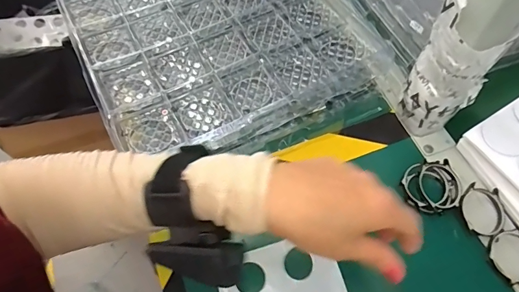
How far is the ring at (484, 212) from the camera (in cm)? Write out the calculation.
Edge pixels: (474, 183), (475, 232)
Physical size ≈ 4.8 cm
Size in pixels = sqrt((475 - 474)^2 + (232 - 183)^2) = 49 px
Focal length ≈ 380 px
Distance = focal length * physical size / size in pixels = 380 * 4.8 / 49 = 37.2 cm
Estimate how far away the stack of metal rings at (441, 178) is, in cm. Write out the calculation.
Edge pixels: (401, 185), (461, 185)
Physical size ≈ 6.0 cm
Size in pixels = 461 - 401 = 60 px
Distance = focal length * physical size / size in pixels = 380 * 6.0 / 60 = 38.0 cm
